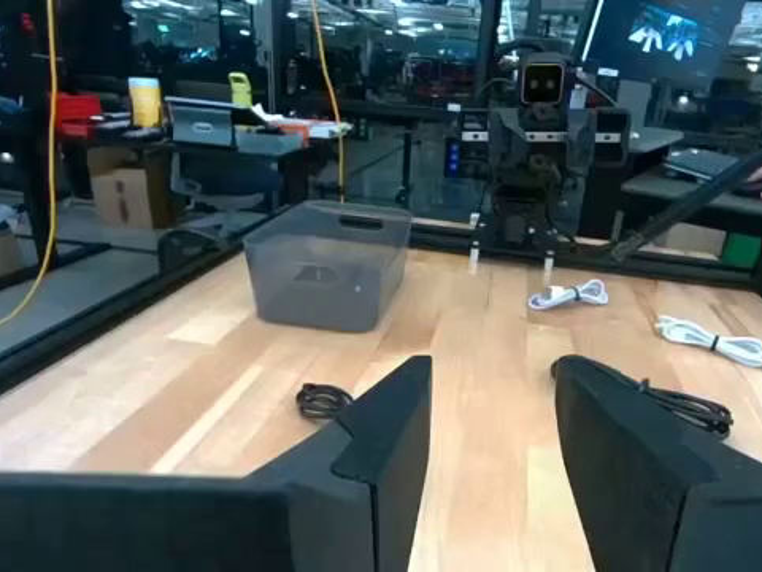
How deep is the grey translucent bin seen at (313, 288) relative to the fingertips, in the gripper's pointing direction, in cm? 37.4 cm
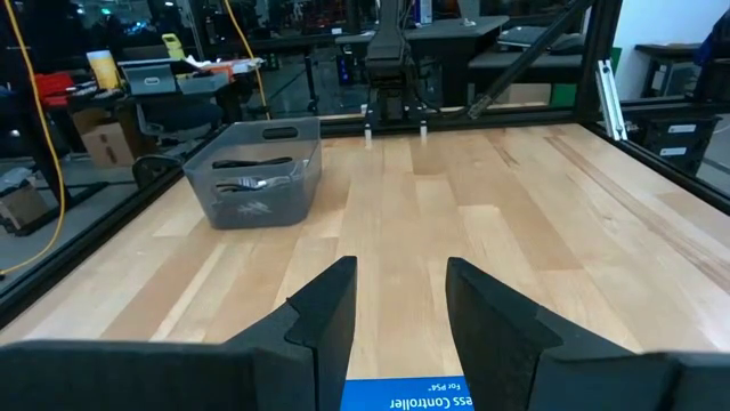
How deep is the grey translucent bin seen at (254, 194) relative to the fingertips, in the gripper's pointing direction, in cm? 32.5 cm
